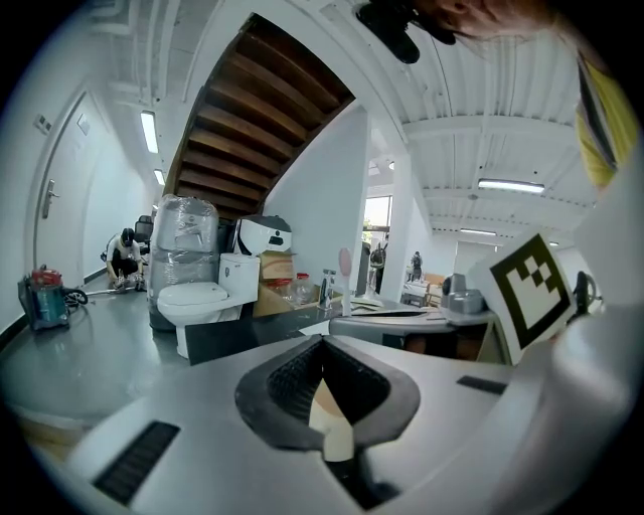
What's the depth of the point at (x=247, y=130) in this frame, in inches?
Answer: ~48.0 inches
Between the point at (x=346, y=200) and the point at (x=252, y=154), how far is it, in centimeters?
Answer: ~130.8 centimeters
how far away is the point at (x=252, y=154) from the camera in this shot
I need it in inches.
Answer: ~60.0 inches
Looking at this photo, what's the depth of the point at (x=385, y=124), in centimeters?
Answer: ~130.3 centimeters
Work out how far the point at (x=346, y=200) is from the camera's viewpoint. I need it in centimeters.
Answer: ~131.3 centimeters
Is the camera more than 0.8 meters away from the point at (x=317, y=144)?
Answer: yes
